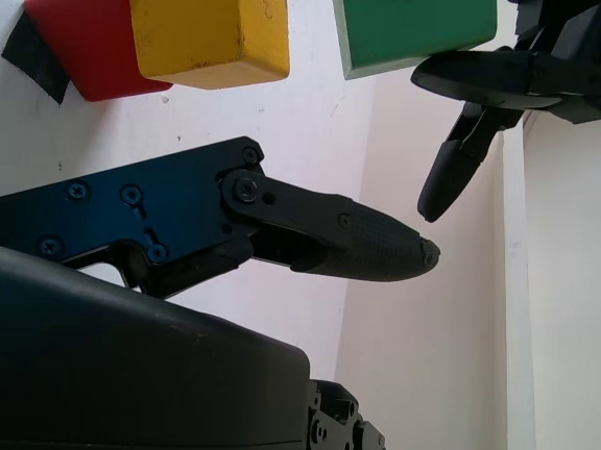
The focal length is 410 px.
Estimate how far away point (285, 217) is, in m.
0.09
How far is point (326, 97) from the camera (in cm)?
50.4
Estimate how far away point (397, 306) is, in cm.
55.8
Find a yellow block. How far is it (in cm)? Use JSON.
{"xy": [202, 44], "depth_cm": 14.5}
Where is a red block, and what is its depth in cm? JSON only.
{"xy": [87, 33], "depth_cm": 16.4}
